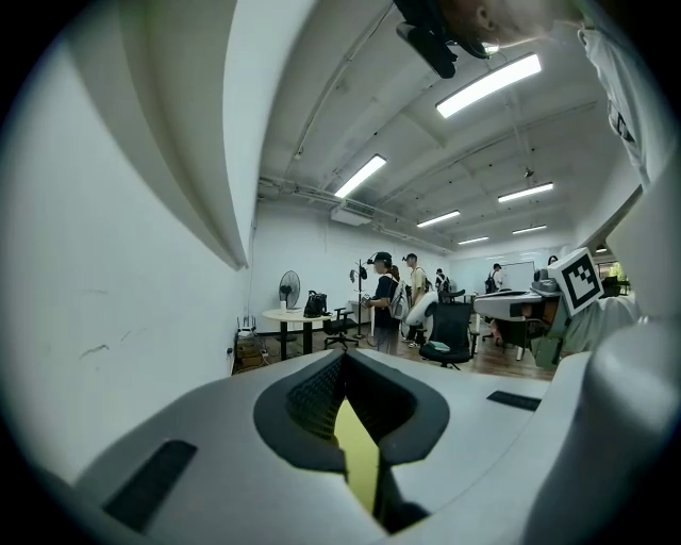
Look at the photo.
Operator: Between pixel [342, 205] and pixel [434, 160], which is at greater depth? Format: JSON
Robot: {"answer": "pixel [342, 205]"}
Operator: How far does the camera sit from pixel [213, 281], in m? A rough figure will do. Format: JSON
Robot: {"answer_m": 1.0}
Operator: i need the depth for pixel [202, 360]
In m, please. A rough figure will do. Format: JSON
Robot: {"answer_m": 0.6}
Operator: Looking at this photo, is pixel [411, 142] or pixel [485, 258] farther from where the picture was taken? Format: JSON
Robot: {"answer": "pixel [485, 258]"}
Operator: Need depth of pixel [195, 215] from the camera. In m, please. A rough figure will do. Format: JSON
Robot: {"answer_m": 0.5}
